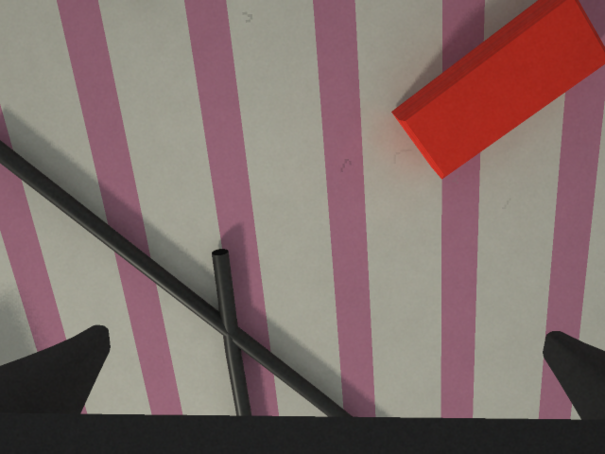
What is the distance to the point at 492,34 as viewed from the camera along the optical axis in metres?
0.167

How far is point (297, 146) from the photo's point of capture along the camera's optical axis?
0.181 metres

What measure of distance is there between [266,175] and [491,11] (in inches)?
3.42

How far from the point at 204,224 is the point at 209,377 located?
0.065 metres

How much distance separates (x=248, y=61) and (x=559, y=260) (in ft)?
0.424

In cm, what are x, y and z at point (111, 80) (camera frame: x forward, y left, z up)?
(17.4, 6.2, 4.7)

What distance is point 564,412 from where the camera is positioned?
8.66 inches

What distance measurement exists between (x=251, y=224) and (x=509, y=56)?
0.097 metres

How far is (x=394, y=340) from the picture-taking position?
208 millimetres

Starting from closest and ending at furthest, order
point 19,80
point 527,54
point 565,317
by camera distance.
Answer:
point 527,54 < point 19,80 < point 565,317

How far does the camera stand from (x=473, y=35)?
0.169 metres

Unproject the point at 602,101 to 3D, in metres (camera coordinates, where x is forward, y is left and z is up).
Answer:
(0.176, -0.097, 0.040)

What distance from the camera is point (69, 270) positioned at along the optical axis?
0.650 feet

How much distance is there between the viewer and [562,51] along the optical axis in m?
0.154

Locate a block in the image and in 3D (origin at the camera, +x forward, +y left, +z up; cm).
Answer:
[502,83], at (15.7, -5.7, 4.1)

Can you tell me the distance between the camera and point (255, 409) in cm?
22.0

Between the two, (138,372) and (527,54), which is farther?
(138,372)

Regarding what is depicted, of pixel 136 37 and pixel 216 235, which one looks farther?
pixel 216 235
